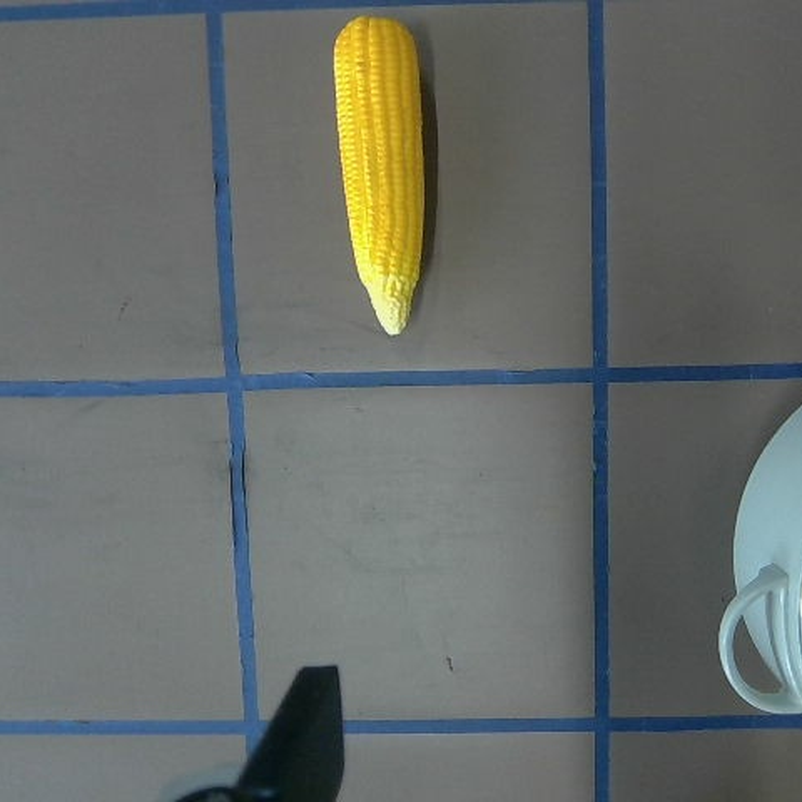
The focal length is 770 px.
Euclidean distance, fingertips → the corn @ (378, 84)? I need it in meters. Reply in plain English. From the fingertips, the distance to the corn @ (378, 84) comes to 0.377 meters.
